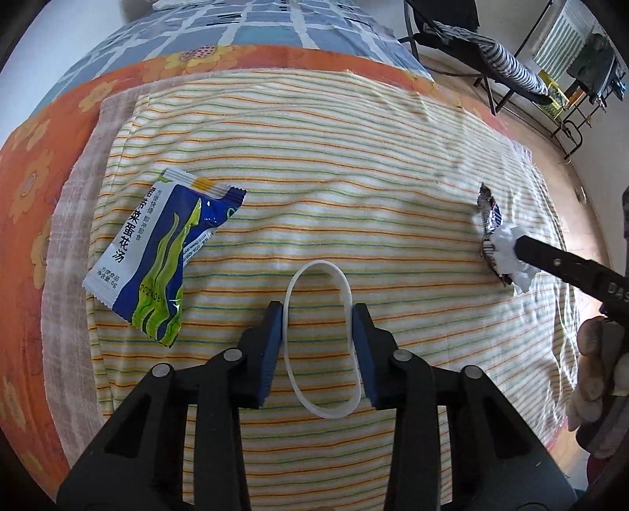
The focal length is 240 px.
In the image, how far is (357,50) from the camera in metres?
0.34

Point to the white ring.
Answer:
(338,275)

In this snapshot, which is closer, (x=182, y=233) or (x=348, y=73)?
(x=182, y=233)

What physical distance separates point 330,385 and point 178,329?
0.08 m

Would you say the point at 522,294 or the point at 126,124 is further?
the point at 522,294

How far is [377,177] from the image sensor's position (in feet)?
0.55

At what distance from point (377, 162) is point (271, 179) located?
82 mm

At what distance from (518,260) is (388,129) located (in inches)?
6.11

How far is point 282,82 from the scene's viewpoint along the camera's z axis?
0.19m

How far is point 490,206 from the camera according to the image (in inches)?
5.87

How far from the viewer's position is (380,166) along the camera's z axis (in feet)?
0.57

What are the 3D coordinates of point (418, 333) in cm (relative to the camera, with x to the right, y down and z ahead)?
(6.4, 5.3, 13.4)

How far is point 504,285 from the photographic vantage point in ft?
0.54

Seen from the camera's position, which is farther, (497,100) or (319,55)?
(497,100)

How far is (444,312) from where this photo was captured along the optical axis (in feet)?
0.47

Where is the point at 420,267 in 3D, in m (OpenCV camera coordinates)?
(0.069, 0.012, 0.150)

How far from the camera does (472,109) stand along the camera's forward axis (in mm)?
326

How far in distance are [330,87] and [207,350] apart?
23.9cm

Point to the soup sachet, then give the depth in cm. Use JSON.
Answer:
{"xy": [157, 255], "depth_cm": 10.7}
